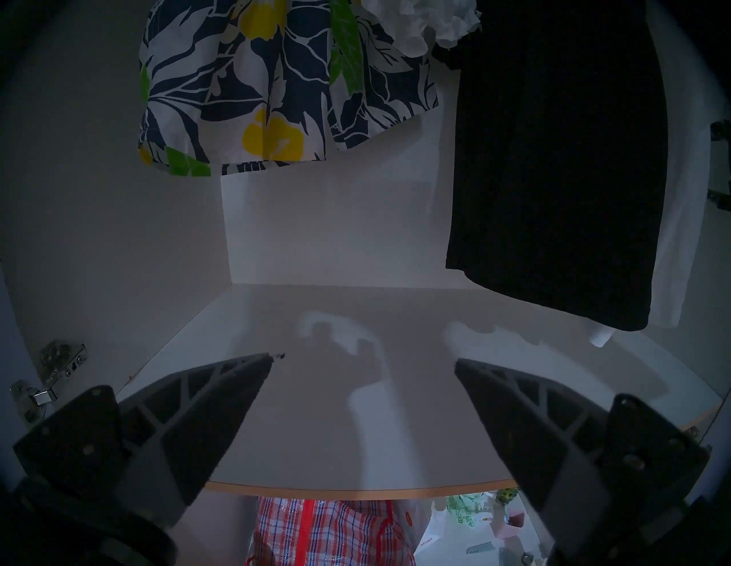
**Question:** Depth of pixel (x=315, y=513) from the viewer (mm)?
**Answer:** 677 mm

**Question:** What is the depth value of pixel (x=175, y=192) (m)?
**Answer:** 0.489 m

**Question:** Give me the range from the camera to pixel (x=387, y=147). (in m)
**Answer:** 0.627 m

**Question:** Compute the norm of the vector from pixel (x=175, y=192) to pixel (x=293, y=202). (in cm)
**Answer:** 26.4 cm

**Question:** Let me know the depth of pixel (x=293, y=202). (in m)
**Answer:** 0.672 m

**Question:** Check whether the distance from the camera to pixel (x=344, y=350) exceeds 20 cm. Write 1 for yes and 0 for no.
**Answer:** 1

